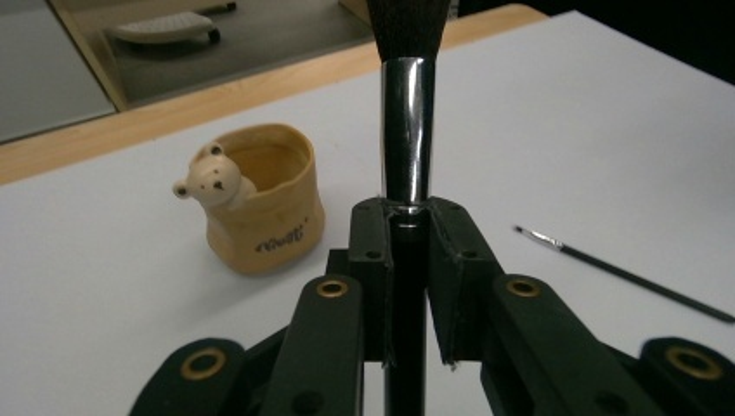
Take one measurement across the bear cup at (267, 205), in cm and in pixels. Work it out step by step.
Physical size ≈ 9.8 cm
Edges: (220, 136), (301, 255)
Size in the image = √((301 - 220)² + (255 - 136)²) = 144 px
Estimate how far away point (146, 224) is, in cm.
30.1
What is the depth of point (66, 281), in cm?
26.8
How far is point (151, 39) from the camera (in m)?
1.590
